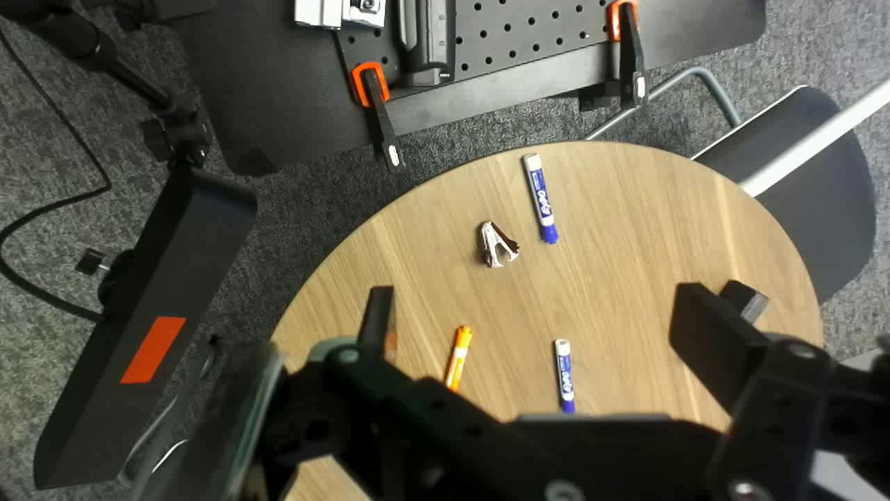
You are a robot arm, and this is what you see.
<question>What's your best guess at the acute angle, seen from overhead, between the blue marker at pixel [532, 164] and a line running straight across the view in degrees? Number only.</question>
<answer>76</answer>
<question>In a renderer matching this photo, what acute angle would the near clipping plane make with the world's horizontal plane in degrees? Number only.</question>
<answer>19</answer>
